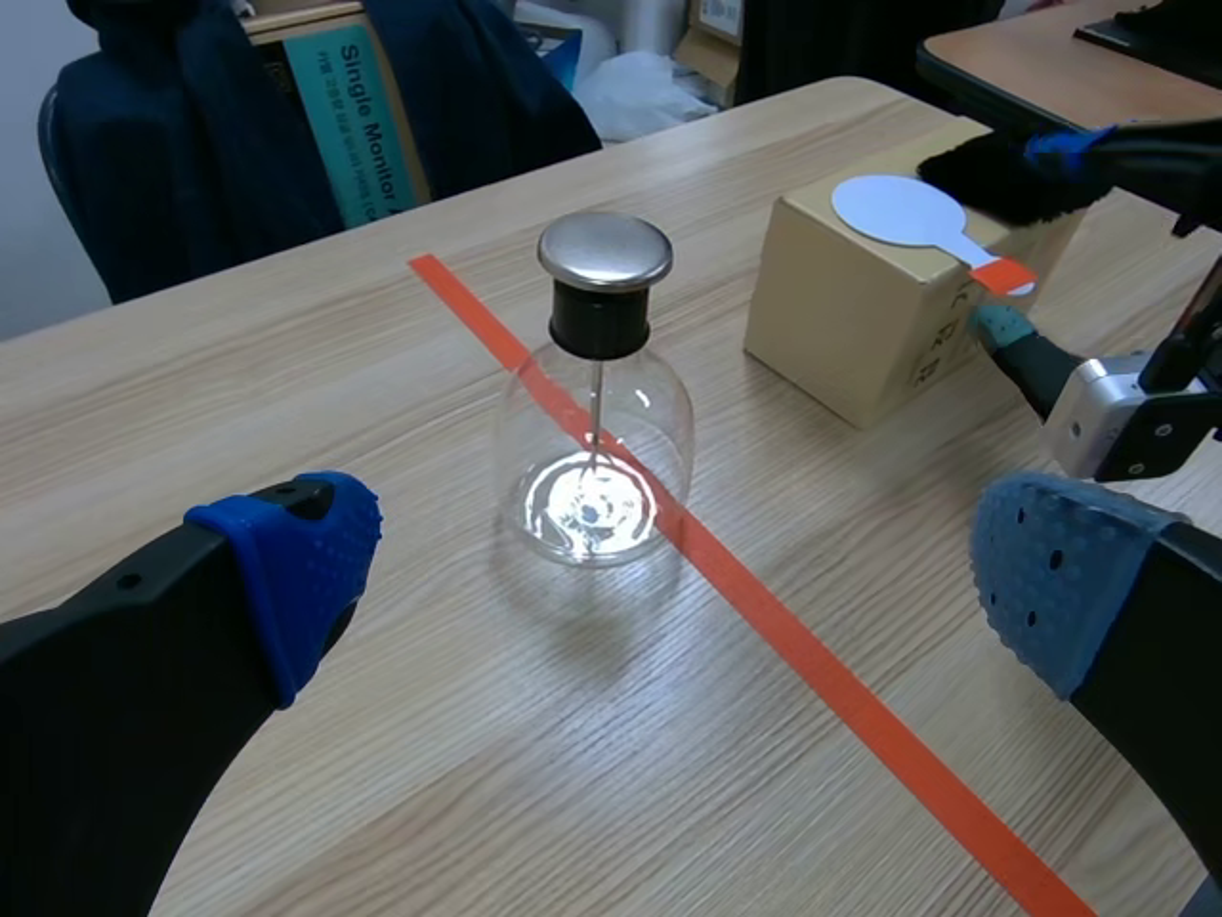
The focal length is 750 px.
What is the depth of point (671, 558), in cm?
36.8
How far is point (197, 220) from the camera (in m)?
0.54
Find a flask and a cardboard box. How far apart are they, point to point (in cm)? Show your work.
Flask: at (579, 486), depth ≈ 32.9 cm
Cardboard box: at (325, 56), depth ≈ 54.9 cm
Offset in the image plane ≈ 37.2 cm
Depth offset = 54.9 − 32.9 = 22.0 cm
Straight-line distance = √(offset in the image plane² + depth offset²) = √(37.2² + 22.0²) = 43.2 cm
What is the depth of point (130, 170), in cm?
53.5
